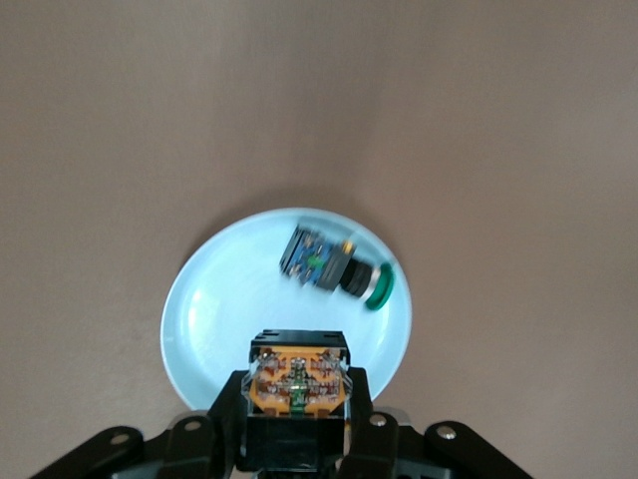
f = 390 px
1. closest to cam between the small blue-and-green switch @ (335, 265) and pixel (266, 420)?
Pixel (266, 420) is the nearer one.
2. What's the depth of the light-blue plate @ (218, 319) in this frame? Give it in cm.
Approximately 28.8 cm.
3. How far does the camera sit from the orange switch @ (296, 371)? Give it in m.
It's 0.138 m away.
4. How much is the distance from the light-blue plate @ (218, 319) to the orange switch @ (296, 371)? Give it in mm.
Straight line: 164 mm.
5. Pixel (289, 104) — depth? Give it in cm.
Close to 26.5 cm.
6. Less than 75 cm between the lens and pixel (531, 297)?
yep
